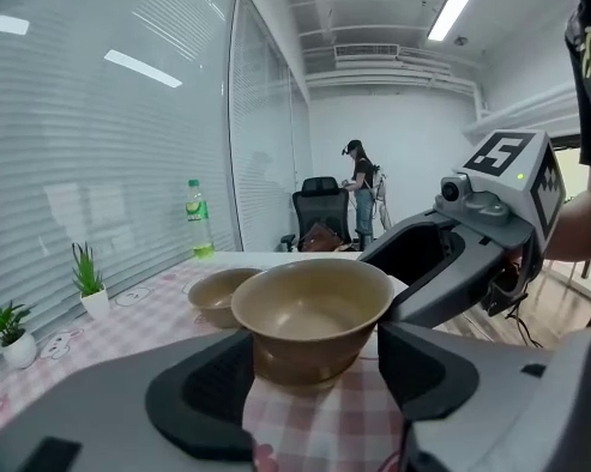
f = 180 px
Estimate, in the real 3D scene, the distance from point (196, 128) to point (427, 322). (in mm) approx. 807 mm
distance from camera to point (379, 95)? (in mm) approx. 2433 mm
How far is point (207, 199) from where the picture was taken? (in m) approx. 0.683 m
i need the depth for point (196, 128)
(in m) approx. 0.576 m
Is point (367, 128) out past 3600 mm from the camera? no
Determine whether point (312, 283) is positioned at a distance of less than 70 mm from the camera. no
